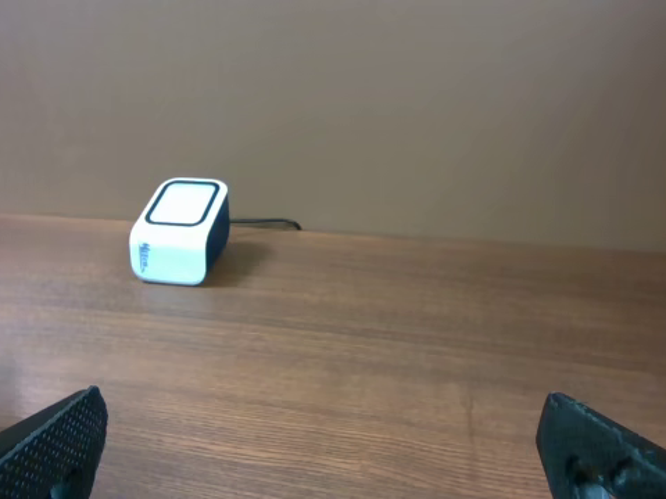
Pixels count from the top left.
At what distance from the camera does pixel 551,440 appear? Tell me briefly. Answer: Approximately 9.1 centimeters.
At what distance from the camera does pixel 183,54 appear? Tell me briefly. Answer: Approximately 55.0 centimeters.
At what distance from the camera does pixel 255,196 appear? Tell me briefly. Answer: Approximately 62.7 centimeters.
At what distance from the camera does pixel 601,49 appear? Tell me briefly. Answer: Approximately 49.9 centimeters.
